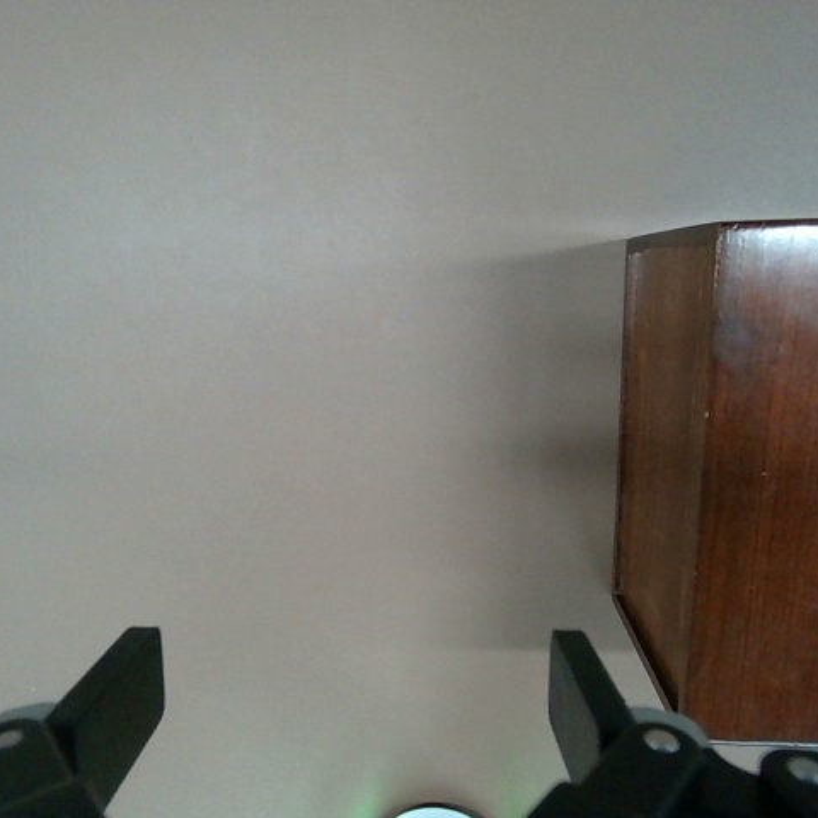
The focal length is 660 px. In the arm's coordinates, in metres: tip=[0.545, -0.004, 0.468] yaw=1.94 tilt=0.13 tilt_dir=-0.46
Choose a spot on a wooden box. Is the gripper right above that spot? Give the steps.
Wooden box: pixel (776, 527)
Going straight down, the gripper lands at: (432, 395)
Gap right in the image ≈ 0.223 m
Gap up in the image ≈ -0.055 m
Image right, in the arm's axes = (cos(yaw), sin(yaw)) = (cos(1.94), sin(1.94)) = (-0.361, 0.933)
Image up, in the arm's axes = (-sin(yaw), cos(yaw)) = (-0.933, -0.361)
Move = gap right × image right + gap up × image up = 0.223 × (-0.361, 0.933) + (-0.055) × (-0.933, -0.361) = (-0.029, 0.228) m
Target = tip + move = (0.545, -0.004) + (-0.029, 0.228) = (0.516, 0.224) m
Distance to move = √((-0.029)² + 0.228²) = 0.230 m
Lined up (within 0.02 m)? 0.230 ≥ 0.02, so no
